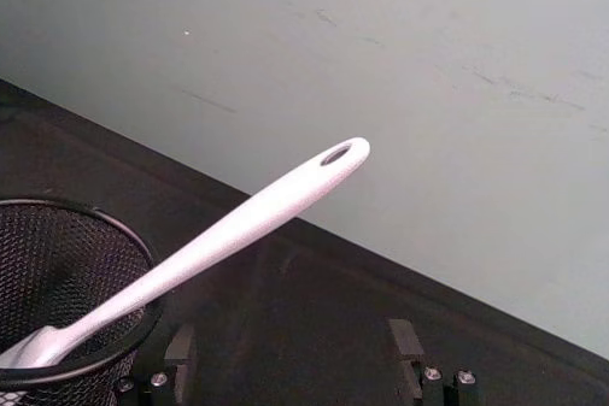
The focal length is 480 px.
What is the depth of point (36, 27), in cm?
80.2
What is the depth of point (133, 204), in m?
0.428
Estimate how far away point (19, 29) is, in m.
0.815
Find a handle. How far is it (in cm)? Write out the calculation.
Location: (305, 184)
Edge pixels: (208, 228), (227, 256)
Size in the image = √((227 - 208)² + (256 - 228)²) = 34 px
Real size ≈ 1.1 cm
Depth = focal length · real size / size in the image = 480 · 1.1 / 34 = 15.5 cm
